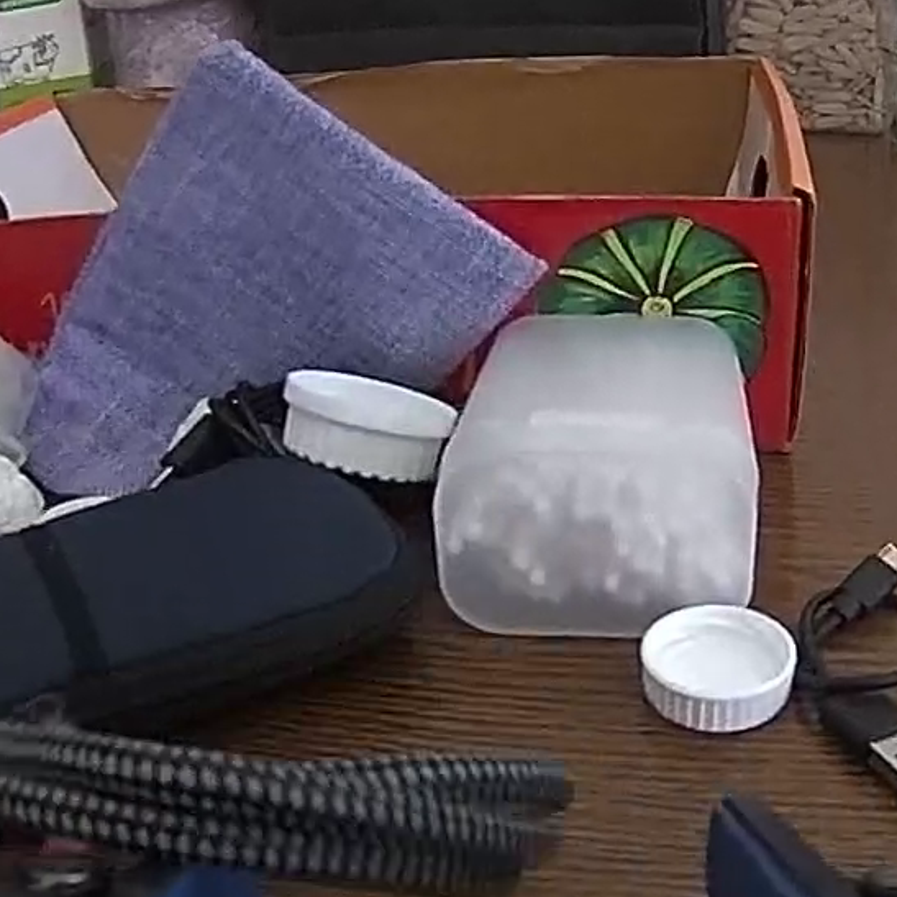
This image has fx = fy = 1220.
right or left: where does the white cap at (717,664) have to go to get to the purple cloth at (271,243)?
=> Left
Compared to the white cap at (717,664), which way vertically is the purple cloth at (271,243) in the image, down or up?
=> Up
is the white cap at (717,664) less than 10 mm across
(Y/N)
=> N
